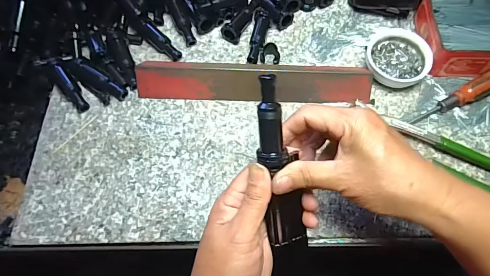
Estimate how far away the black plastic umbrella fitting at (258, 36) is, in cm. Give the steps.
Opposite edges: (264, 10), (253, 64)
Real size ≈ 6.6 cm
Size in pixels = sqrt((264 - 253)^2 + (64 - 10)^2) = 55 px
Focal length ≈ 340 px
Distance = focal length * real size / size in pixels = 340 * 6.6 / 55 = 40.8 cm
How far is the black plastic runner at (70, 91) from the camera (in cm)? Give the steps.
Opposite edges: (51, 65), (88, 110)
Real size ≈ 6.3 cm
Size in pixels = sqrt((88 - 51)^2 + (110 - 65)^2) = 58 px
Distance = focal length * real size / size in pixels = 340 * 6.3 / 58 = 36.9 cm
